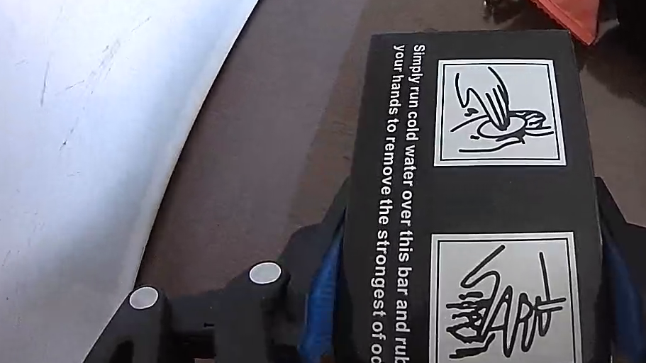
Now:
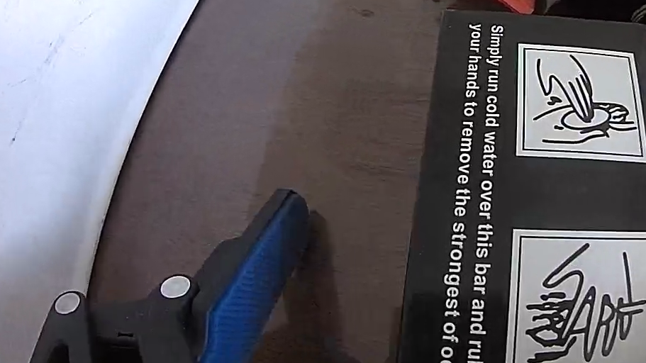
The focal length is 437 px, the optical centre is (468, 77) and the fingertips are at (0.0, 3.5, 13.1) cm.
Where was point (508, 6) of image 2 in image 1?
[572, 33]
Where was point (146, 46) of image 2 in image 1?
[200, 55]
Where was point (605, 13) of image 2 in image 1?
out of view
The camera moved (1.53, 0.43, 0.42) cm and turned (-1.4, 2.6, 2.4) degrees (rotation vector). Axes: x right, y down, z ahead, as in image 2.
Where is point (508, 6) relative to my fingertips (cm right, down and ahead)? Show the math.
In image 1: (572, 33)
Lens distortion: small
Corrected for the turn = (572, 33) rotated by (1.4, -2.6, -2.4) degrees = (549, 19)
Shift in x = 549 - 508 = 41 px
Pixels from centre = 549 - 468 = 81 px
Depth = (focal length × move right - pixels from centre × move ahead) / shift = (437 × 1.53 - 81 × 0.42) / 41 = (668.61 - 34.02) / 41 = 634.59 / 41 = 15.5 cm
Right of the camera = (x - centre x) × depth / focal length = (508 - 468) × 15.5 / 437 = 1.4 cm
Down from the camera = (y - centre y) × depth / focal length = (6 - 77) × 15.5 / 437 = -2.5 cm
From the fingertips = (right, down, depth) - fingertips = (1.4, -2.5, 15.5) - (0.0, 3.5, 13.1) = (1.4, -6.0, 2.4) cm
Is that point where the fingertips would close? no
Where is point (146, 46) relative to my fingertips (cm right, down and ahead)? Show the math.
In image 1: (200, 55)
Lens distortion: too large to triangulate
Depth ≈ 13.7 cm
Right of the camera ≈ -12.6 cm
Down from the camera ≈ -1.2 cm
From the fingertips = (right, down, depth) - fingertips = (-12.6, -1.2, 13.7) - (0.0, 3.5, 13.1) = (-12.6, -4.7, 0.6) cm
Is that point where the fingertips would close? no
